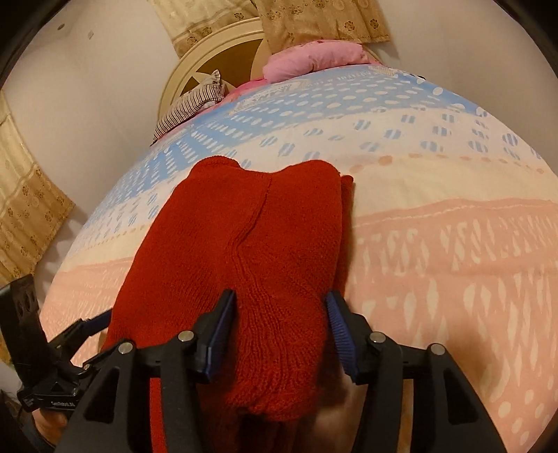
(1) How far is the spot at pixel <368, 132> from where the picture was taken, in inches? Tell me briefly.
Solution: Relative to the camera, the spot at pixel <368, 132> sits at a depth of 9.2 in.
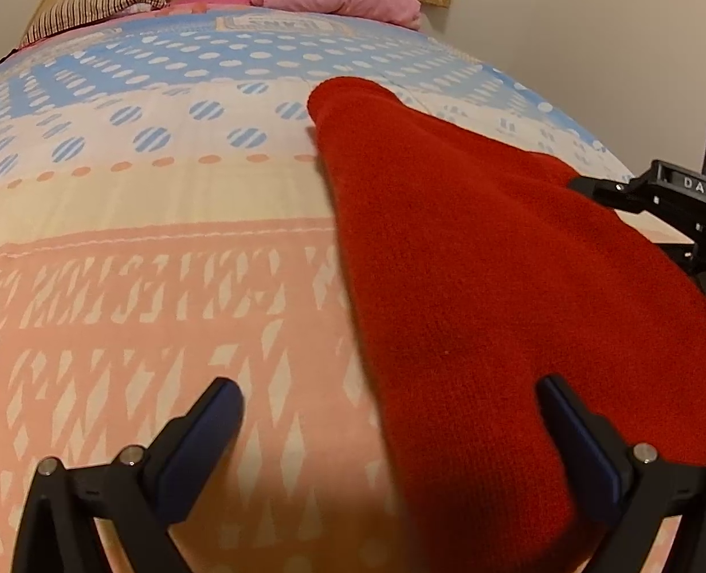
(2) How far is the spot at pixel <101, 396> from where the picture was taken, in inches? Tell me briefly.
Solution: Relative to the camera, the spot at pixel <101, 396> sits at a depth of 4.4 in.
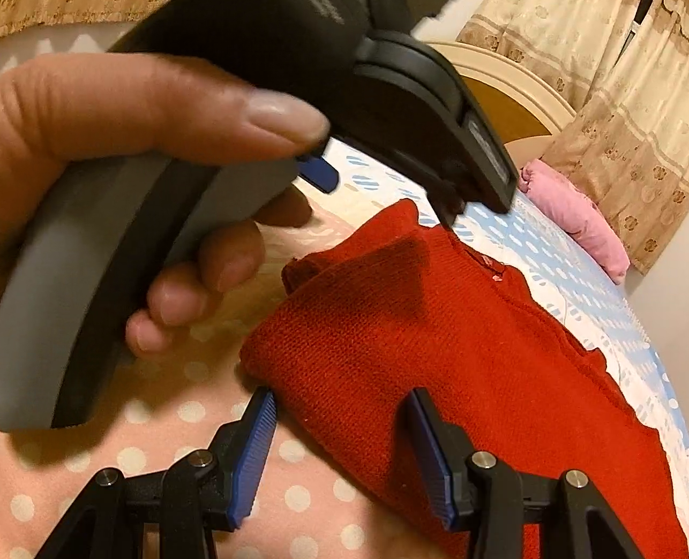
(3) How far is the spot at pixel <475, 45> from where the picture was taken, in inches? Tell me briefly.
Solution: Relative to the camera, the spot at pixel <475, 45> sits at a depth of 50.1 in.
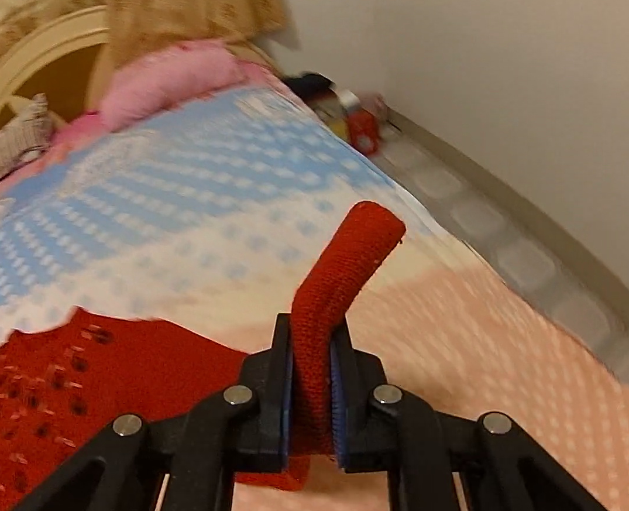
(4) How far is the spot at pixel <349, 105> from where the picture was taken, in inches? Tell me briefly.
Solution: Relative to the camera, the spot at pixel <349, 105> sits at a depth of 65.7 in.
